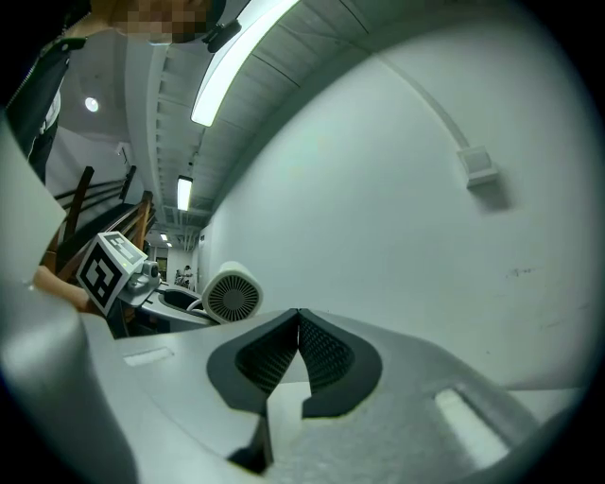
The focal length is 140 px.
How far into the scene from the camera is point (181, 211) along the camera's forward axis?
277.2cm

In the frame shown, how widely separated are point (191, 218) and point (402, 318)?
4.434 meters

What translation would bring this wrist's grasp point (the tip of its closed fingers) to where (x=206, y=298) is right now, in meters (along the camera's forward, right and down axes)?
(0.034, -0.102, 0.014)

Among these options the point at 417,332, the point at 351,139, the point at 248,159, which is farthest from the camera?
the point at 248,159

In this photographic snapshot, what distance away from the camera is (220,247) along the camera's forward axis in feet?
5.647

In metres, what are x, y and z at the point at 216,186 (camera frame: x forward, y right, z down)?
(2.377, -1.608, -1.004)

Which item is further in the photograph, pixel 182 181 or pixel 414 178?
pixel 182 181

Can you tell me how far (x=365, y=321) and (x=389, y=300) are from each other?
0.106 meters

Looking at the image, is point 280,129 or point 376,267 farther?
point 280,129

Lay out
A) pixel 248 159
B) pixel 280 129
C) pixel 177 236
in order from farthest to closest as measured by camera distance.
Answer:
pixel 177 236 > pixel 248 159 > pixel 280 129

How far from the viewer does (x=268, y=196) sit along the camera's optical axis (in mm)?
925

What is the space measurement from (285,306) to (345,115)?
0.955 m

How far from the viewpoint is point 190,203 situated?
272.5 cm

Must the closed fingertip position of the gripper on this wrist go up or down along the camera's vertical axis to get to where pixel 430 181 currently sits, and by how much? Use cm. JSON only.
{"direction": "up", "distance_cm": 21.1}

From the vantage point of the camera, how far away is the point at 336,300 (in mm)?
475

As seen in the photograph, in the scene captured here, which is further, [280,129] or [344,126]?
[280,129]

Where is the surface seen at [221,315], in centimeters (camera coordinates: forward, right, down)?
(15.2, -9.9, 9.3)

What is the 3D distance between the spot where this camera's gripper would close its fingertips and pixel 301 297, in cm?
52.9

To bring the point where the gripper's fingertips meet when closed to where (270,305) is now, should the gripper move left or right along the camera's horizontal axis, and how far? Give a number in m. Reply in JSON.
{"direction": "left", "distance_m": 0.165}

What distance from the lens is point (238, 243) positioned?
4.021ft

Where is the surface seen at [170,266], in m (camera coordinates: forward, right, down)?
(3.476, -4.028, 0.806)

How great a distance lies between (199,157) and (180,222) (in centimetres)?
254.2

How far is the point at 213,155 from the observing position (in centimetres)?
163.4

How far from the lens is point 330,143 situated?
22.73 inches

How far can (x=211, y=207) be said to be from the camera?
2902 mm

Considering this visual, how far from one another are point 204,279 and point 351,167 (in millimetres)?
2962

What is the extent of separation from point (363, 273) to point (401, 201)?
24.3cm
